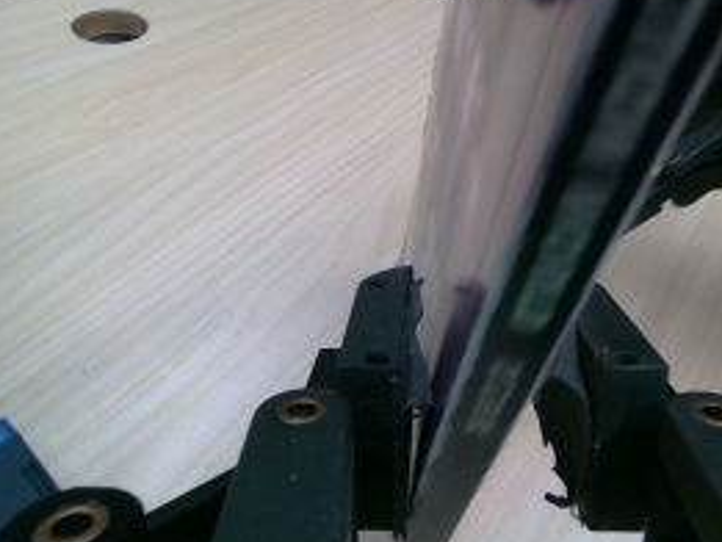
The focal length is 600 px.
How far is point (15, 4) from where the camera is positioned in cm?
45.9

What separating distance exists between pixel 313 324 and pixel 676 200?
0.165 meters

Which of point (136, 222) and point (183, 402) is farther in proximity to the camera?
point (136, 222)

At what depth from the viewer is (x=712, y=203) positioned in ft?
1.228

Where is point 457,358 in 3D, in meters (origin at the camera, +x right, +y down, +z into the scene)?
(0.011, 0.010, 0.065)

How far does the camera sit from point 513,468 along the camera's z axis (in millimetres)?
242

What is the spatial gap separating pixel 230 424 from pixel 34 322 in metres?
0.101

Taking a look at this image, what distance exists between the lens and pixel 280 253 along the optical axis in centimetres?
31.6

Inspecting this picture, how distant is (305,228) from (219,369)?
9.6 cm

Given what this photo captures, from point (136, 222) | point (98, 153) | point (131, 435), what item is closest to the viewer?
point (131, 435)

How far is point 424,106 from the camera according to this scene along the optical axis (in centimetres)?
42.0

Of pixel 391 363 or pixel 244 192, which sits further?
pixel 244 192

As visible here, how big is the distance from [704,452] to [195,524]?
0.185 ft

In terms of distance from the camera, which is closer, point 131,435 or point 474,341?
point 474,341

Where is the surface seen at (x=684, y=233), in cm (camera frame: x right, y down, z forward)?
(20.0, -2.3, 35.1)

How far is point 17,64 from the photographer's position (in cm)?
40.8

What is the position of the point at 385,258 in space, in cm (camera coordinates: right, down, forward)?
(1.4, -0.6, 32.0)

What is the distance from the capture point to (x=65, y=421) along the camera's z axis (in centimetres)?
24.5

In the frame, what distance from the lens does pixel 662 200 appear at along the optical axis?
21.2 cm

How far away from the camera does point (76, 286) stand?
29.1 centimetres

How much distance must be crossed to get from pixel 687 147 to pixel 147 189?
26.7 cm

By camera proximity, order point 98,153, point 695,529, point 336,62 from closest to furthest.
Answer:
point 695,529 < point 98,153 < point 336,62

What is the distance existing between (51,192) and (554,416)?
1.042 feet
